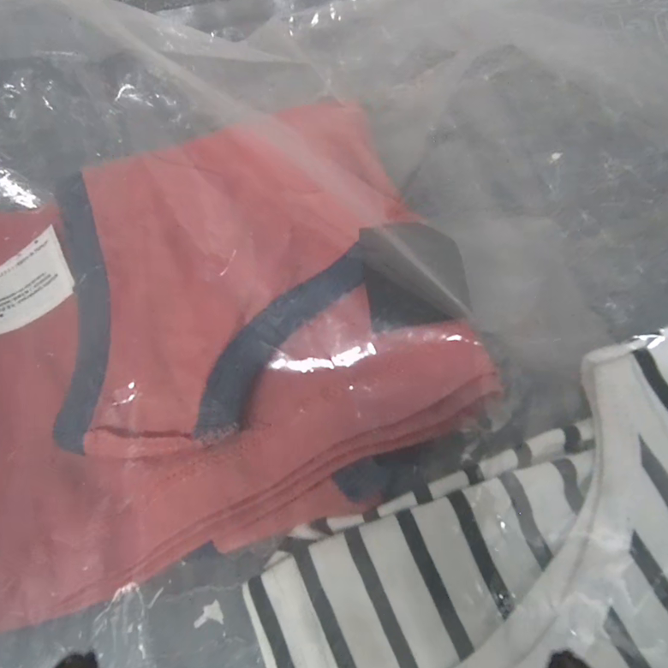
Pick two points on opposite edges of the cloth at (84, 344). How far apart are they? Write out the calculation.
Physical span ≈ 17.4 cm
Edges: (49, 209), (146, 578)
Span in the image = √((146 − 49)² + (578 − 209)²) = 382 px
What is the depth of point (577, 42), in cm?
28.4
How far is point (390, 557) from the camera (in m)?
0.200
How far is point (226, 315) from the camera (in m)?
0.237
